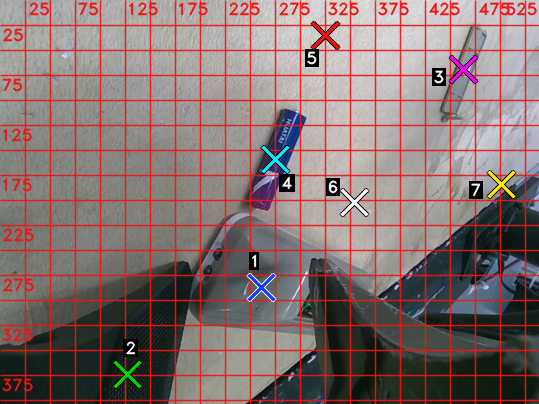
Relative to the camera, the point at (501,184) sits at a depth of 16.5 inches.
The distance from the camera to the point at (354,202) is 8.6 inches.
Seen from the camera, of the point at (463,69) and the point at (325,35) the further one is the point at (463,69).
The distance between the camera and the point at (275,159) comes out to 5.9 inches.
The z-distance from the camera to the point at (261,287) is 6.4 inches.
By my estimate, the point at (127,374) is 3.2 inches from the camera.
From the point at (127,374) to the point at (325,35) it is 5.6 inches.
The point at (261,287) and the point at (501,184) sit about 15.1 inches from each other.
